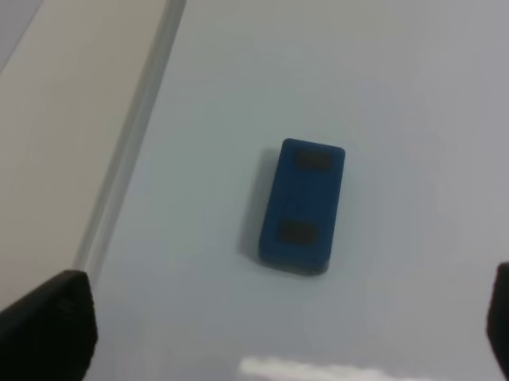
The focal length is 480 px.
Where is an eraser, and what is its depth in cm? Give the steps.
Position in the image: (302, 205)
Edge pixels: (268, 201), (337, 213)
Span in the image = √((337 − 268)² + (213 − 201)²) = 70 px
True span ≈ 5.1 cm
Distance = focal length × true span ÷ span in the image = 480 × 5.1 ÷ 70 = 35.0 cm
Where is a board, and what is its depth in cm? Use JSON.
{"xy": [398, 95], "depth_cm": 44.3}
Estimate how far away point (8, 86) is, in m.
0.461
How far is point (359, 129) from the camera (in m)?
0.424
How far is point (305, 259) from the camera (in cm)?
33.4
